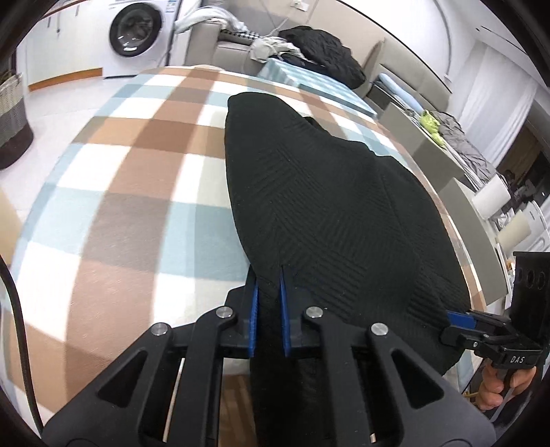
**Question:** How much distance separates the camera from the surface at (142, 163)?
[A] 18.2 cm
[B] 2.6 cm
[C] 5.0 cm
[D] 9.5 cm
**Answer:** A

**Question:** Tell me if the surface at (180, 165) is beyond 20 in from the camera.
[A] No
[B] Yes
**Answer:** A

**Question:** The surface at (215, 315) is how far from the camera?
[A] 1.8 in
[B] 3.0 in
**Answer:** B

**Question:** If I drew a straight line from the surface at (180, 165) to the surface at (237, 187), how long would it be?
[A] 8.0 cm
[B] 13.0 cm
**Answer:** A

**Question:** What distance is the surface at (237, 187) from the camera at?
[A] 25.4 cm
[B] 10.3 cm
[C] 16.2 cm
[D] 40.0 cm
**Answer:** C

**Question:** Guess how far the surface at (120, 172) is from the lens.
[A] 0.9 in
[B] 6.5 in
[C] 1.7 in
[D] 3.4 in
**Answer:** B

